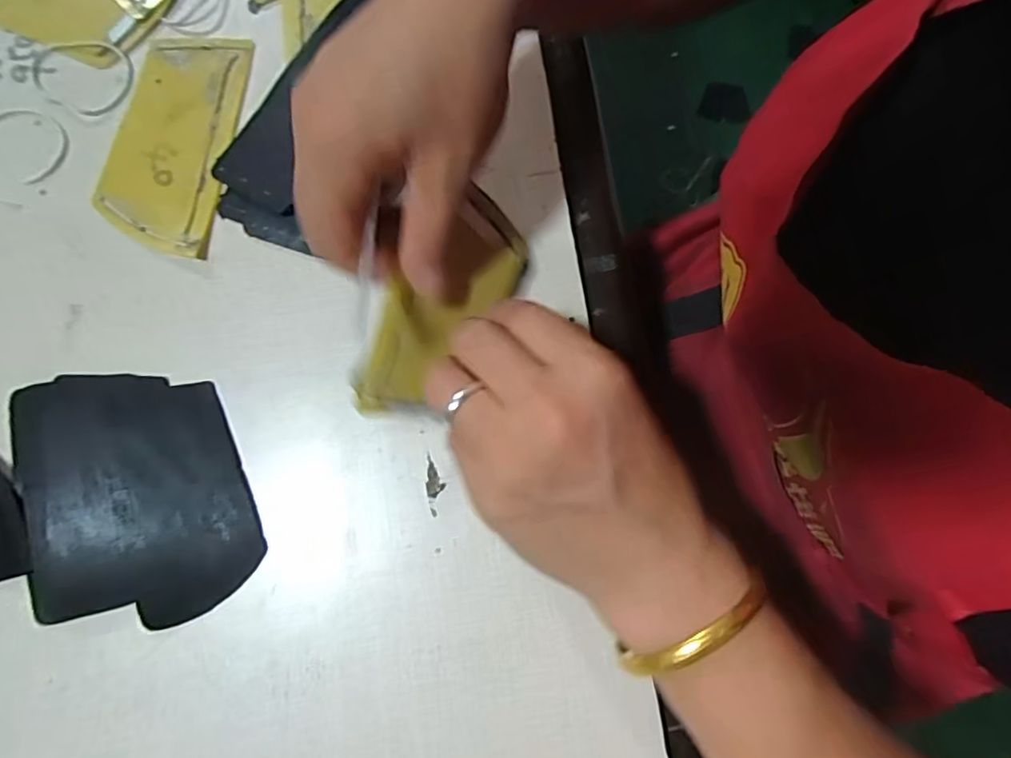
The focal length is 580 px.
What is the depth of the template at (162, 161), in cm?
30.7
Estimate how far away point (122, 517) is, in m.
0.274
